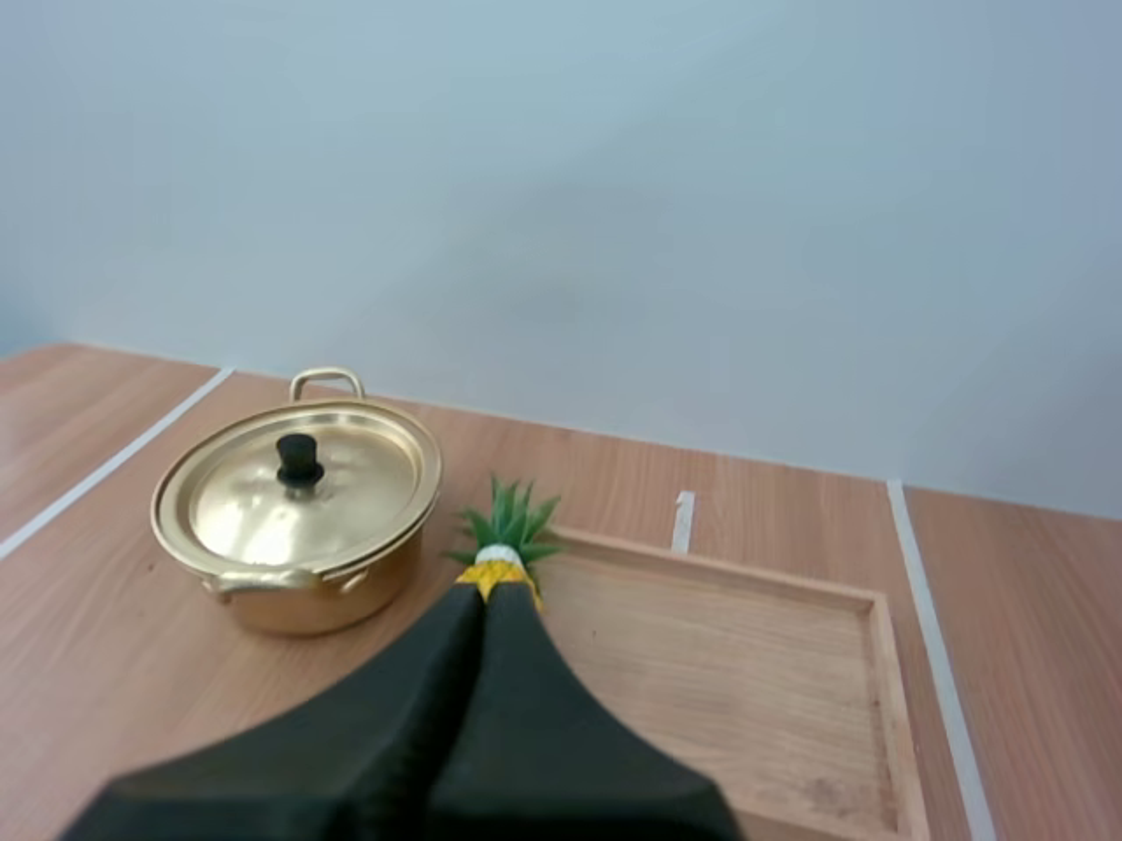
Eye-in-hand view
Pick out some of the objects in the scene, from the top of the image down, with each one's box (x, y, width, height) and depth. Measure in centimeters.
- gold metal pot: [151, 368, 291, 266]; 39.1 cm
- wooden tray: [540, 529, 389, 312]; 38.2 cm

